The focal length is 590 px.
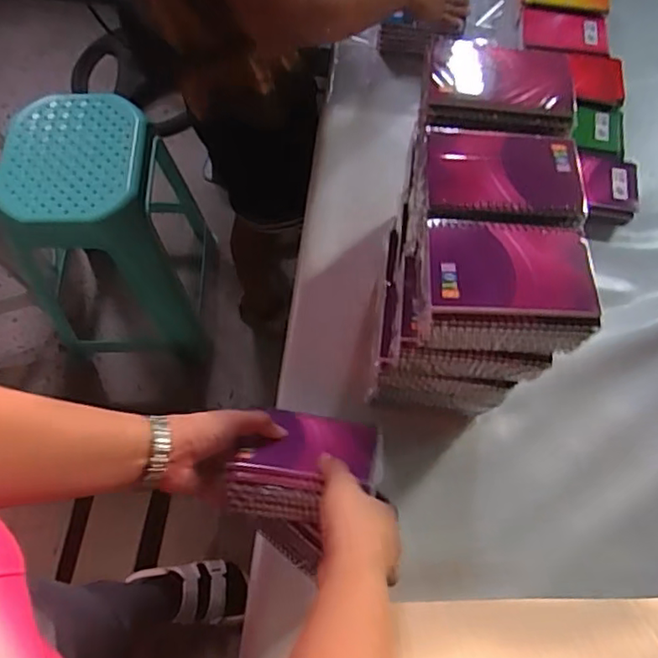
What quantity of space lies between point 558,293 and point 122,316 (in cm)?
157.0

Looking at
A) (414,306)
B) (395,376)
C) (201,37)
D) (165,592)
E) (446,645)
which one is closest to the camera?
(446,645)

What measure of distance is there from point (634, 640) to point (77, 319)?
1475 millimetres

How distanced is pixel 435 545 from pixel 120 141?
3.066ft

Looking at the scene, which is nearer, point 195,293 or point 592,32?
point 592,32

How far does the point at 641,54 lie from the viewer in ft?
3.116

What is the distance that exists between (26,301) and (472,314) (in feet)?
4.537

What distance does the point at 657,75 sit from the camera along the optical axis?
36.79 inches

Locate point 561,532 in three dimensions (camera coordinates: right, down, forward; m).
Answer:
(0.255, 0.223, 0.650)

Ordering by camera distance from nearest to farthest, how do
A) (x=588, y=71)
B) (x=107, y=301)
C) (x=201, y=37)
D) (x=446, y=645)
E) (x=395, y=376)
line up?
(x=446, y=645) < (x=395, y=376) < (x=201, y=37) < (x=588, y=71) < (x=107, y=301)

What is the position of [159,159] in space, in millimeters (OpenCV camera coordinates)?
(-435, -435, 1527)

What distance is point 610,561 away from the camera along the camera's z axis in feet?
2.074

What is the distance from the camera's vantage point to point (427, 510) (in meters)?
0.666

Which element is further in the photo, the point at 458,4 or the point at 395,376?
the point at 458,4

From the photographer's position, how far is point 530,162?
1.688 feet

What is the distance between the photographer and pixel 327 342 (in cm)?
105.4

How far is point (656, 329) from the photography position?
746mm

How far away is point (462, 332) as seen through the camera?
0.475 m

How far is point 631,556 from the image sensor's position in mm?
634

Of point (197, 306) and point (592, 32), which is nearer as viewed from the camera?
point (592, 32)

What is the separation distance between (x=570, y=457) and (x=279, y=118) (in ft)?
2.143

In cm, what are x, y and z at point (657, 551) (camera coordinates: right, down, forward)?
(35.3, 24.0, 63.9)

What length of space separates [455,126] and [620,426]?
0.412 metres
